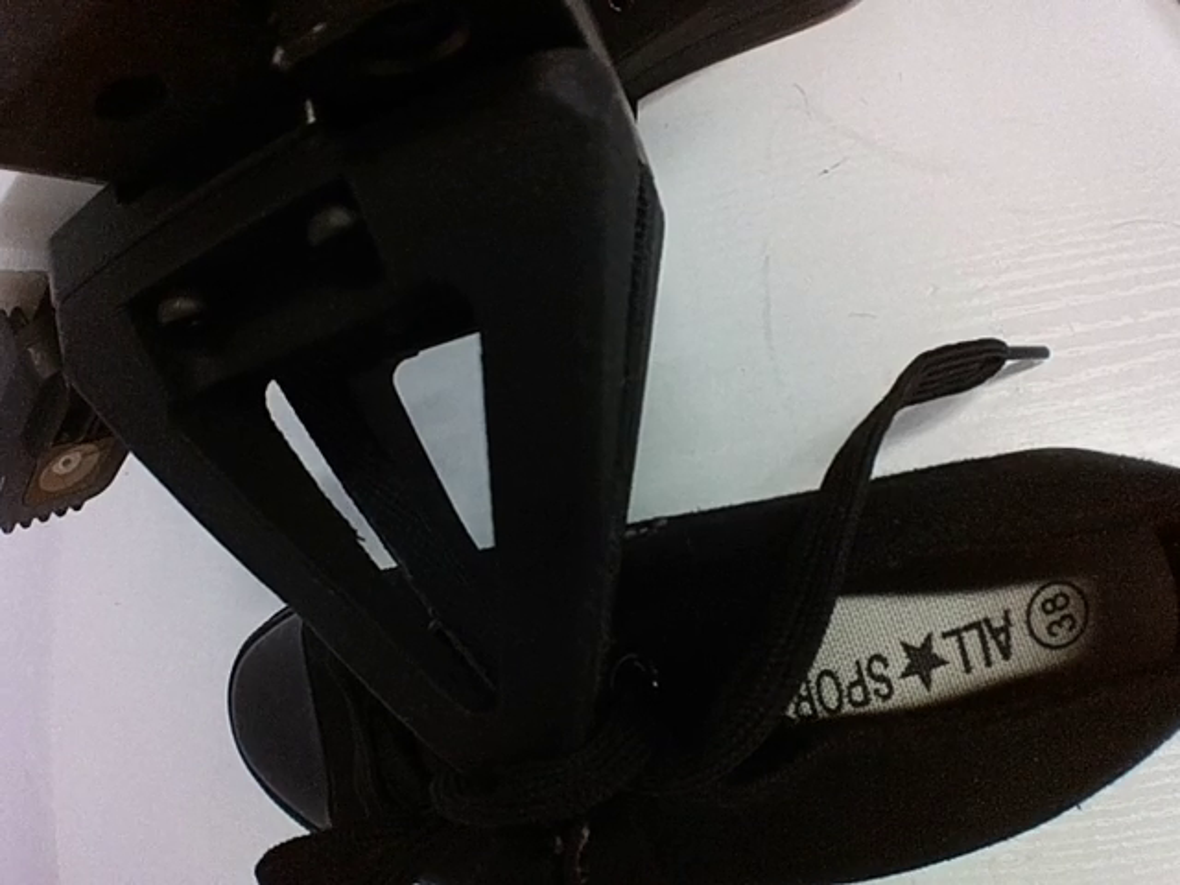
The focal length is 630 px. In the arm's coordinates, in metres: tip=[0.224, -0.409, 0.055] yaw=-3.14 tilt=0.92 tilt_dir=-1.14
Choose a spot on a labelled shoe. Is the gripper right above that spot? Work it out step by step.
Labelled shoe: pixel (992, 673)
Spot straight below the gripper: (576, 748)
Offset right in the picture: about 0.069 m
Offset up in the picture: about 0.006 m
Picture right, in the arm's axes = (cos(yaw), sin(yaw)) = (cos(-3.14), sin(-3.14)) = (-1.000, -0.002)
Picture up, in the arm's axes = (-sin(yaw), cos(yaw)) = (0.002, -1.000)
Move = offset right * picture right + offset up * picture up = 0.069 * (-1.000, -0.002) + 0.006 * (0.002, -1.000) = (-0.069, -0.006) m
New position = tip + move = (0.224, -0.409) + (-0.069, -0.006) = (0.155, -0.415) m
Distance to move = sqrt((-0.069)^2 + (-0.006)^2) = 0.069 m
Lined up (within 0.02 m)? 0.069 >= 0.02, so no
